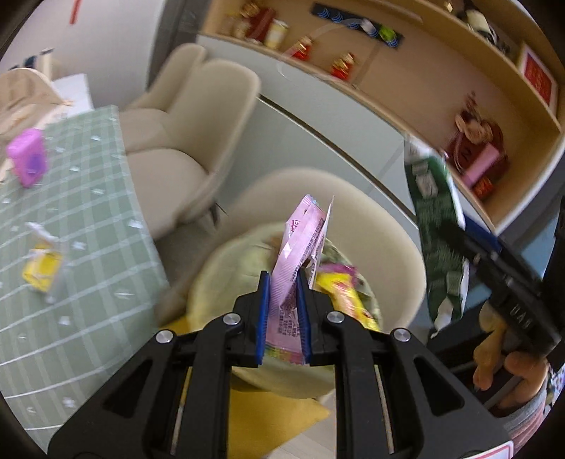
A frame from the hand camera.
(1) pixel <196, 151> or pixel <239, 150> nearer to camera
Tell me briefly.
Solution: pixel <196, 151>
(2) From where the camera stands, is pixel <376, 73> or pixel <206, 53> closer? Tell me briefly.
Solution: Pixel <376, 73> is in front.
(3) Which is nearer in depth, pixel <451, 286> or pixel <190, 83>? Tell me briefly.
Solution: It's pixel <451, 286>.
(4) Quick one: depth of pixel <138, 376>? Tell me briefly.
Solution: Around 4.4 cm.
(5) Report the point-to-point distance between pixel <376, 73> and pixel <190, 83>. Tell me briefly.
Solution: It comes to 79.9 cm.
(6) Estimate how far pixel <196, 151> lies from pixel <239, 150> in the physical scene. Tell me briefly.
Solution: Around 22.2 cm, point to point.
